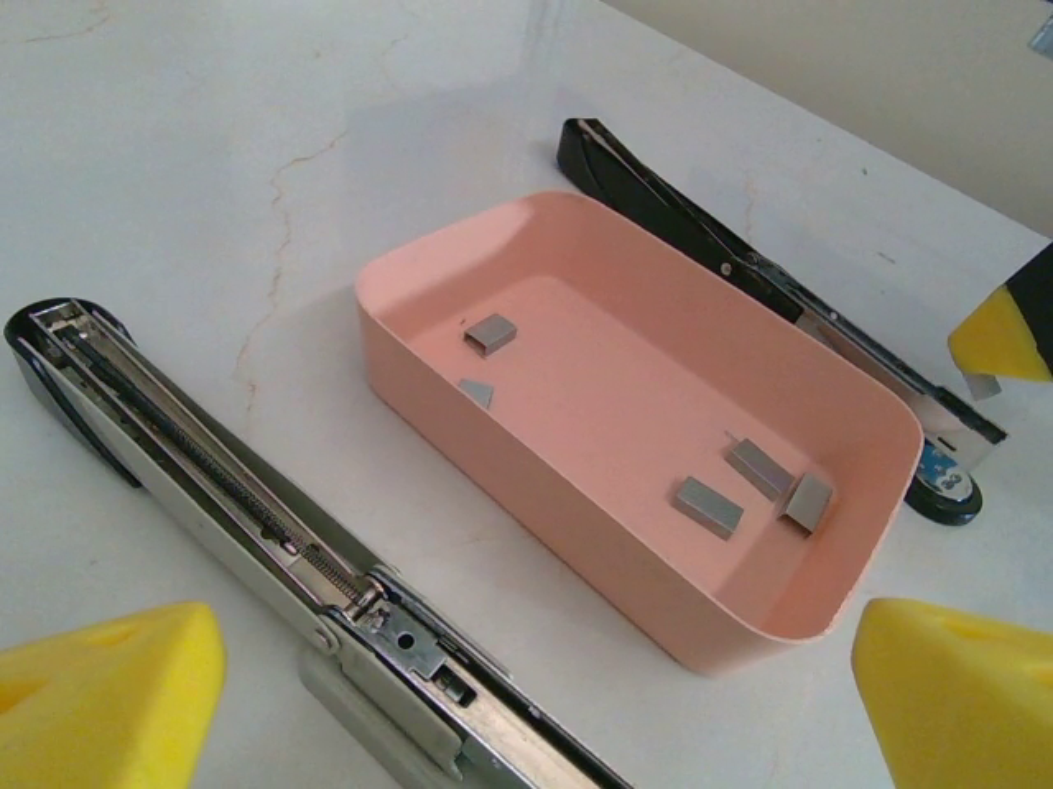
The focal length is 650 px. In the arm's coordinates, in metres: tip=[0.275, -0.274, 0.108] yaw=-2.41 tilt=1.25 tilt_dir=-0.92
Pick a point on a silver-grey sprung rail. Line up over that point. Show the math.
Silver-grey sprung rail: pixel (216, 469)
Going straight down, the gripper lands at: (464, 774)
Offset right in the picture: about -0.074 m
Offset up in the picture: about 0.069 m
Picture right, in the arm's axes = (cos(yaw), sin(yaw)) = (cos(-2.41), sin(-2.41)) = (-0.744, -0.668)
Picture up, in the arm's axes = (-sin(yaw), cos(yaw)) = (0.668, -0.744)
Move = offset right * picture right + offset up * picture up = -0.074 * (-0.744, -0.668) + 0.069 * (0.668, -0.744) = (0.101, -0.002) m
Target = tip + move = (0.275, -0.274) + (0.101, -0.002) = (0.376, -0.276) m
Length of the move = sqrt(0.101^2 + (-0.002)^2) = 0.101 m
Lined up before the move (within 0.02 m)? 0.101 >= 0.02, so no
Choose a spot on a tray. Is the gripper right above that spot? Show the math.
Tray: pixel (543, 484)
Going straight down, the gripper lands at: (464, 774)
Offset right in the picture: about 0.016 m
Offset up in the picture: about 0.073 m
Picture right, in the arm's axes = (cos(yaw), sin(yaw)) = (cos(-2.41), sin(-2.41)) = (-0.744, -0.668)
Picture up, in the arm's axes = (-sin(yaw), cos(yaw)) = (0.668, -0.744)
Move = offset right * picture right + offset up * picture up = 0.016 * (-0.744, -0.668) + 0.073 * (0.668, -0.744) = (0.037, -0.065) m
Target = tip + move = (0.275, -0.274) + (0.037, -0.065) = (0.312, -0.339) m
Length of the move = sqrt(0.037^2 + (-0.065)^2) = 0.075 m
Lined up (within 0.02 m)? 0.075 >= 0.02, so no
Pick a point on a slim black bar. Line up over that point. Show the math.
Slim black bar: pixel (624, 170)
Going straight down, the gripper lands at: (464, 774)
Offset right in the picture: about 0.066 m
Offset up in the picture: about 0.295 m
Picture right, in the arm's axes = (cos(yaw), sin(yaw)) = (cos(-2.41), sin(-2.41)) = (-0.744, -0.668)
Picture up, in the arm's axes = (-sin(yaw), cos(yaw)) = (0.668, -0.744)
Move = offset right * picture right + offset up * picture up = 0.066 * (-0.744, -0.668) + 0.295 * (0.668, -0.744) = (0.148, -0.264) m
Target = tip + move = (0.275, -0.274) + (0.148, -0.264) = (0.423, -0.538) m
Length of the move = sqrt(0.148^2 + (-0.264)^2) = 0.303 m
Lined up before the move (within 0.02 m)? 0.303 >= 0.02, so no
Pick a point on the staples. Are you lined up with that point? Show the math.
Staples: pixel (708, 508)
Going straight down, the gripper lands at: (464, 774)
Offset right in the picture: about 0.084 m
Offset up in the picture: about 0.093 m
Picture right, in the arm's axes = (cos(yaw), sin(yaw)) = (cos(-2.41), sin(-2.41)) = (-0.744, -0.668)
Picture up, in the arm's axes = (-sin(yaw), cos(yaw)) = (0.668, -0.744)
Move = offset right * picture right + offset up * picture up = 0.084 * (-0.744, -0.668) + 0.093 * (0.668, -0.744) = (0.000, -0.125) m
Target = tip + move = (0.275, -0.274) + (0.000, -0.125) = (0.275, -0.399) m
Length of the move = sqrt(0.000^2 + (-0.125)^2) = 0.125 m
Lined up (within 0.02 m)? 0.125 >= 0.02, so no
